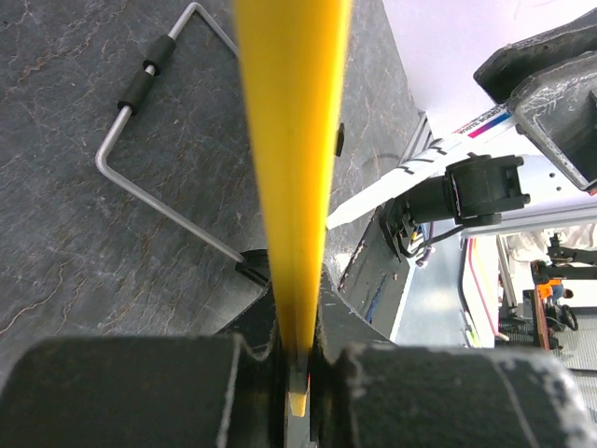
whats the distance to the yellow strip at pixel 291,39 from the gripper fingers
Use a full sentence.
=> The distance from the fingertips to the yellow strip at pixel 291,39 is 0.119 metres.
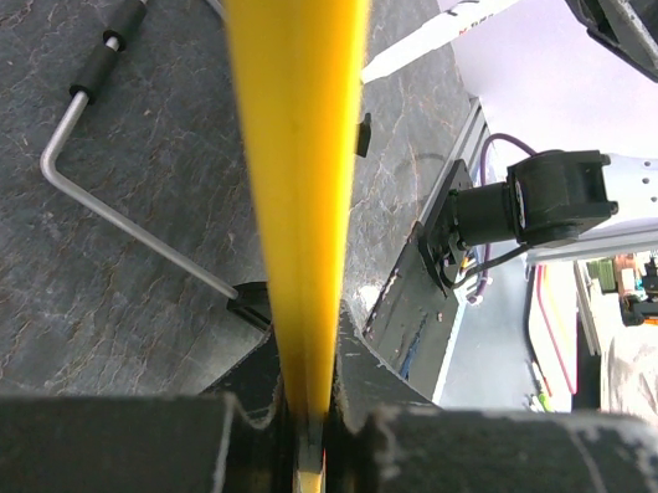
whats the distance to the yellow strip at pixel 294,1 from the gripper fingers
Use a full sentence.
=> The distance from the fingertips to the yellow strip at pixel 294,1 is 0.120 metres.
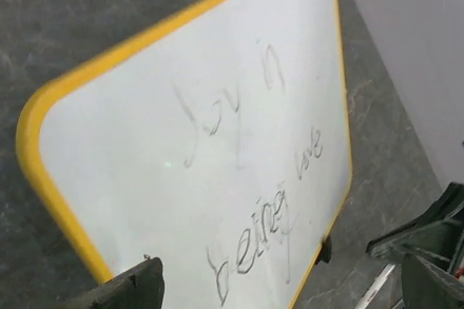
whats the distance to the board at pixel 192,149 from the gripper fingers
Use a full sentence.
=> The distance from the fingertips to the board at pixel 192,149 is 0.099 metres.
